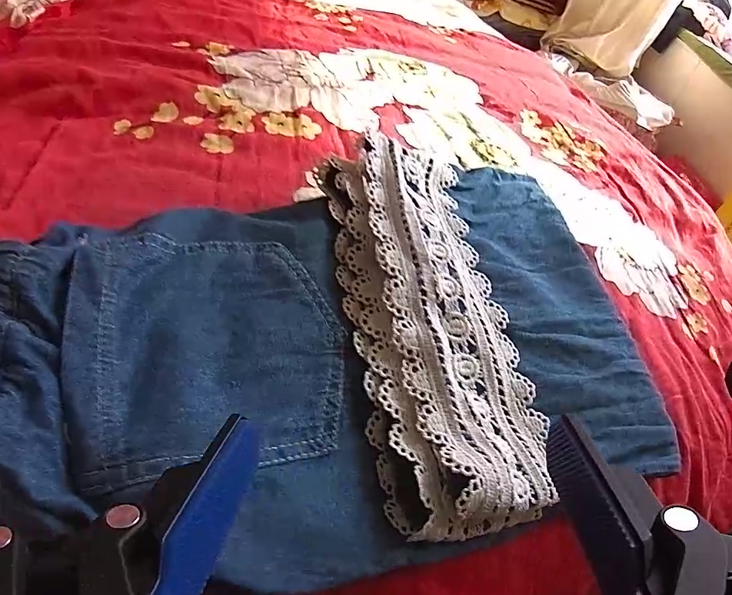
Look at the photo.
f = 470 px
### please estimate depth for the point at column 1, row 322
Roughly is fine.
Approx. 0.13 m.

### Give me the depth of the point at column 717, row 25. Roughly is fine.
Approx. 1.33 m.

### distance from camera to the point at column 587, row 363? Roughly is fine.
Approx. 0.23 m.

### I'd like the distance from the camera to the point at column 351, row 455. Roughly is fine.
Approx. 0.18 m.

### Need depth of the point at column 248, row 191 from the camera. Roughly is fine.
Approx. 0.27 m.

### the depth at the point at column 625, row 509? Roughly is fine.
Approx. 0.07 m.

### Estimate the distance from the camera to the point at column 628, row 114. Roughly is fine.
Approx. 1.30 m.

